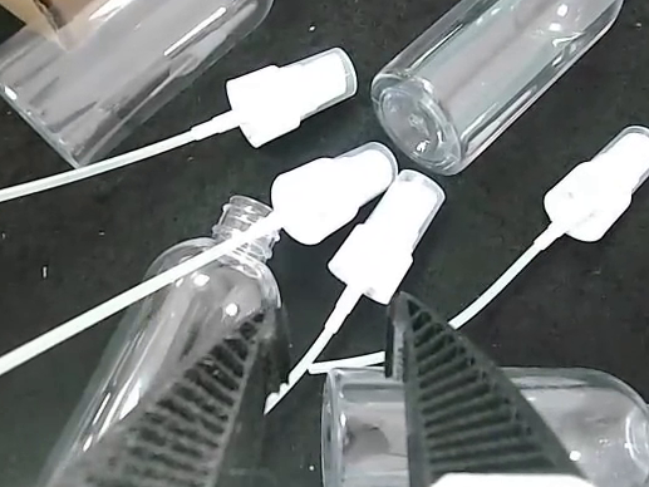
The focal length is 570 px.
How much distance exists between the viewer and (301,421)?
7.12 inches

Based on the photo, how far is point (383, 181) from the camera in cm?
19.4

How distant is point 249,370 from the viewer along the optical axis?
110 millimetres

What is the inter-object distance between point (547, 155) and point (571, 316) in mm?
59

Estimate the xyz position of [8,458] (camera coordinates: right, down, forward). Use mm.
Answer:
(-96, 65, 174)

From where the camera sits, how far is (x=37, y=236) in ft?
0.619

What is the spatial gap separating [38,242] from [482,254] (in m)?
0.150

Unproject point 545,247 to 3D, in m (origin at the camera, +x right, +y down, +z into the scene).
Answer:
(0.078, 0.002, 0.201)

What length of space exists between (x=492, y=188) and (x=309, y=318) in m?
0.081

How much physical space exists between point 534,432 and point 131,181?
15.2cm

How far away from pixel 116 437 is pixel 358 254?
108mm

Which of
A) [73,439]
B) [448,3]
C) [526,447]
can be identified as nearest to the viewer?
[526,447]

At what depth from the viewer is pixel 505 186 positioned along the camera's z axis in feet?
0.672

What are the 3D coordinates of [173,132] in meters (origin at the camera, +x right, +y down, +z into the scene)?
(-0.052, -0.039, 0.199)

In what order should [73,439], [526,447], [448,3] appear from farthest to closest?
[448,3] → [73,439] → [526,447]

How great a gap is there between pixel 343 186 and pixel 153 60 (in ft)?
0.250

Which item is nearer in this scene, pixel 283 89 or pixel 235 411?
pixel 235 411

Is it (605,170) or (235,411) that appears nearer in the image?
(235,411)

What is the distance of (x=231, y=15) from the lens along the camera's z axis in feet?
0.659

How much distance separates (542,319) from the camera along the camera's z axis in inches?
7.68

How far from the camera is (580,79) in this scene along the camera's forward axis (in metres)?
0.217

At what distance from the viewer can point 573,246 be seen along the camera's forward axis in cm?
20.2

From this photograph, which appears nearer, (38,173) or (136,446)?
(136,446)
